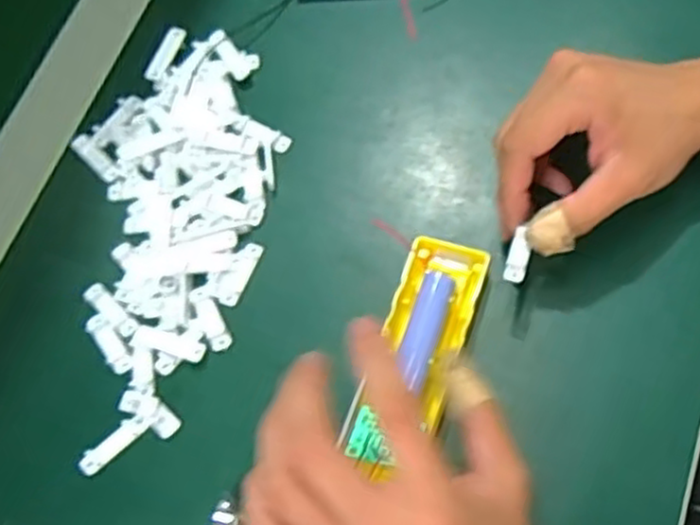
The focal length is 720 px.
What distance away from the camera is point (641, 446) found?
1.139 feet

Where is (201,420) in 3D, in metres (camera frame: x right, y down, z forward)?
(-0.075, 0.084, 0.397)

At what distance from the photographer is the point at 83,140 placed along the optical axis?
475 mm

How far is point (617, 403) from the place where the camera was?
0.36 meters

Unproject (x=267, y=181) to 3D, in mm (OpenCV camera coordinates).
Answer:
(-44, -46, 442)

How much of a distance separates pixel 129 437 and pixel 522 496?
21.3 centimetres

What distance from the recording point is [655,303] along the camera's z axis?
14.80 inches

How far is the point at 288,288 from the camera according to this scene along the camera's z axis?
1.381ft

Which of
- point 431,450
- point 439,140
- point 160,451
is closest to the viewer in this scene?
point 431,450

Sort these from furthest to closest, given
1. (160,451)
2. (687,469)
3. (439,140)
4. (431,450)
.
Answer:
(439,140) > (160,451) > (687,469) > (431,450)

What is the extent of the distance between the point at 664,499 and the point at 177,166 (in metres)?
0.33

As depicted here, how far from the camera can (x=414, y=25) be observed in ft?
1.55

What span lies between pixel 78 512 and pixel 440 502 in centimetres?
21.8

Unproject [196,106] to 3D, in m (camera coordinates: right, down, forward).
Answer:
(-0.085, -0.090, 0.464)

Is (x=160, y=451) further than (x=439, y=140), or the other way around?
(x=439, y=140)

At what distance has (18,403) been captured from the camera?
0.42 metres

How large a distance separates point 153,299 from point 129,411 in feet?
0.20

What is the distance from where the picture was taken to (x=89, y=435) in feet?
1.33

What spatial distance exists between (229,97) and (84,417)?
0.20 metres

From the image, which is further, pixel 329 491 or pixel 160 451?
pixel 160 451

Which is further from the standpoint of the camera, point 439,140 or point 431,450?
point 439,140

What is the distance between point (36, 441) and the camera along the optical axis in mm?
409

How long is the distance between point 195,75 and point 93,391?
0.643 ft
